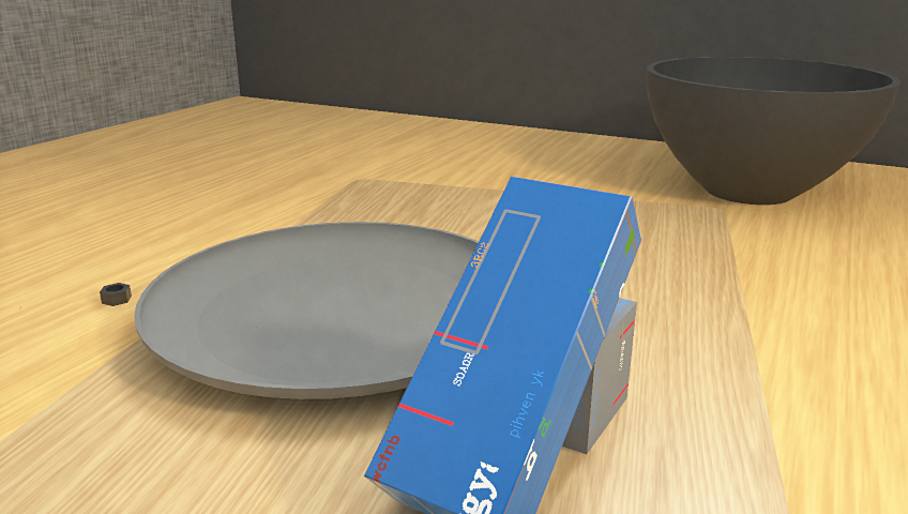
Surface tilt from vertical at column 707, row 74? 10°.
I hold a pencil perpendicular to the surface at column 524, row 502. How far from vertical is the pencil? 90°.
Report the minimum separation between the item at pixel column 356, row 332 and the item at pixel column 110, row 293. 19 mm.
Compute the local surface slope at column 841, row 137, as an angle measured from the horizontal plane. 68°.
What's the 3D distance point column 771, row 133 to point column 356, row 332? 295 mm.
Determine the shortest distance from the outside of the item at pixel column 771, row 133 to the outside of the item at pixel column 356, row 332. 179 mm.
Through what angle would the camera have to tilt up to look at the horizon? 22°.
